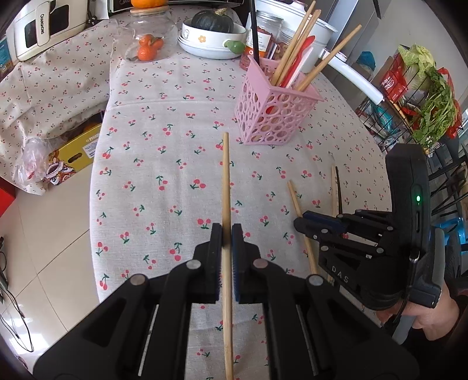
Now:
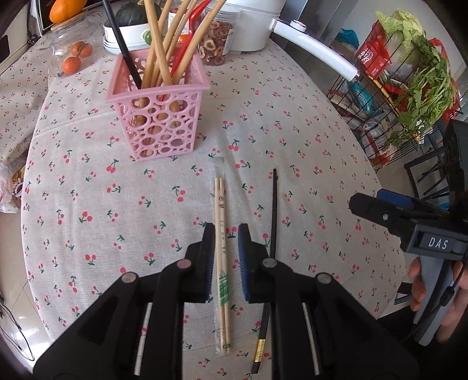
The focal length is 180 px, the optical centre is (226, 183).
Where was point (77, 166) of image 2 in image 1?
[182, 140]
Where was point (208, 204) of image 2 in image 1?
[301, 182]
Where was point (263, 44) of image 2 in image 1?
[311, 68]
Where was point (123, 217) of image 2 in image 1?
[239, 186]
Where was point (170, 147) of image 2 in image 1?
[274, 137]
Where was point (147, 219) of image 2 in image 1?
[261, 189]
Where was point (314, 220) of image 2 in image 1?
[361, 203]
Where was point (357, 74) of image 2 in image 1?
[383, 100]
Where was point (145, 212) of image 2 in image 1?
[258, 183]
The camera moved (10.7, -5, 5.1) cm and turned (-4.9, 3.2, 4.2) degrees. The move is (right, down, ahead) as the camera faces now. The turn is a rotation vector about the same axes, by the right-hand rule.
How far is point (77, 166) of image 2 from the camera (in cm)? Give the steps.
In image 1: (182, 140)
Lens distortion: too large to triangulate
Depth by eye ~ 16.2 cm
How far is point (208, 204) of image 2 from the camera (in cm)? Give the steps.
In image 1: (301, 182)
Lens distortion: too large to triangulate
Depth by eye ~ 18.3 cm
